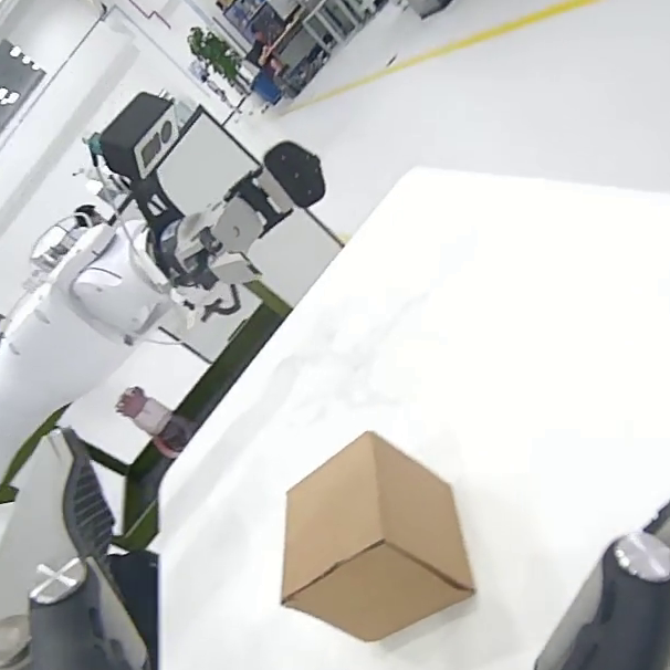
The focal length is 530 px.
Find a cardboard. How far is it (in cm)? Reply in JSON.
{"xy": [373, 555], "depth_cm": 27.2}
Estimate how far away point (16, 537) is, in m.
0.09
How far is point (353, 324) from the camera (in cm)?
59.7
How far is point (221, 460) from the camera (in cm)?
66.0
